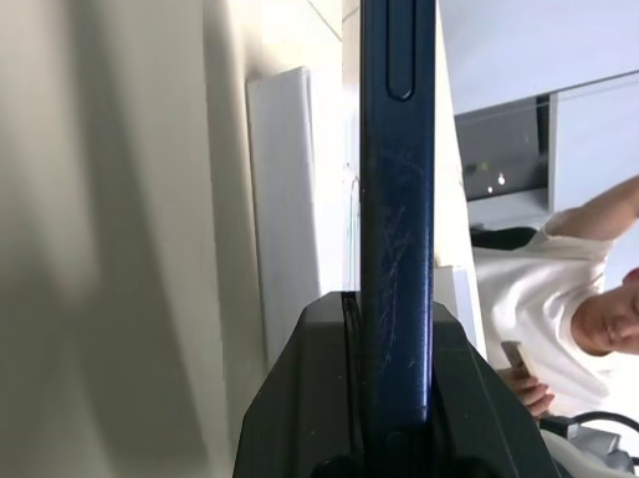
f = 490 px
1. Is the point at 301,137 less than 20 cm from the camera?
yes
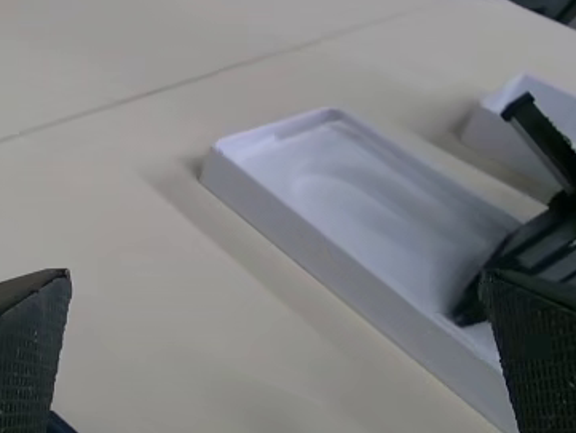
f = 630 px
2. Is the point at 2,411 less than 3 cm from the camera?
no
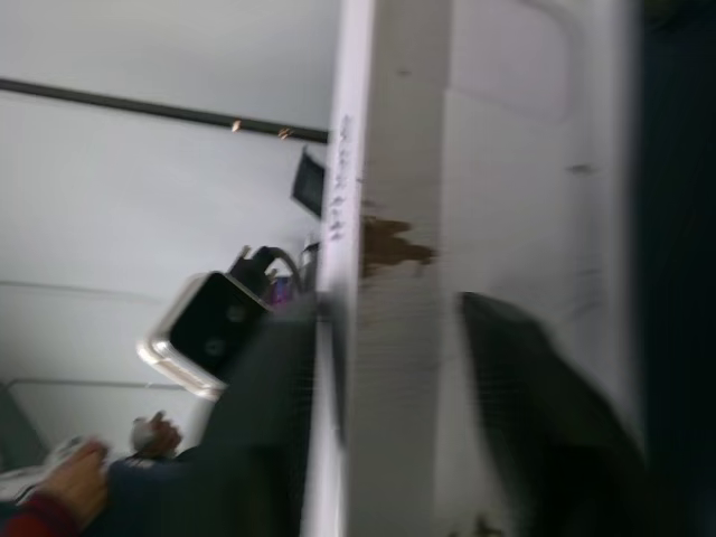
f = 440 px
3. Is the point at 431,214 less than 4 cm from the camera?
no
